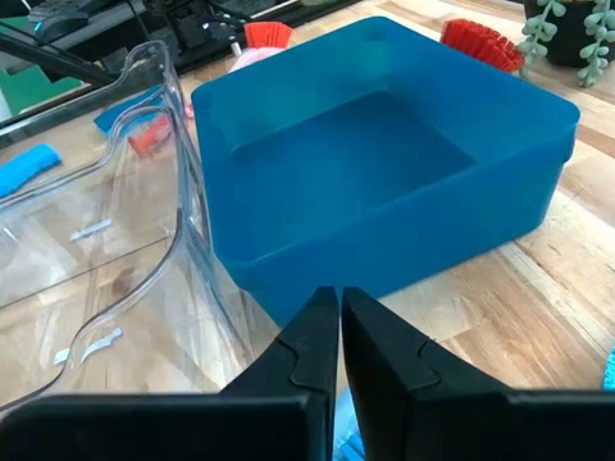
- How much more depth does the spot at pixel (x=87, y=122) have than the spot at pixel (x=491, y=238) in inches? Number only.
= 14.8
- Depth of the spot at pixel (x=468, y=374) from the viewer in inches? Number only.
= 2.4
- I'd like the distance from the camera to the spot at pixel (x=304, y=204). Give it in inches. Number only.
= 12.4
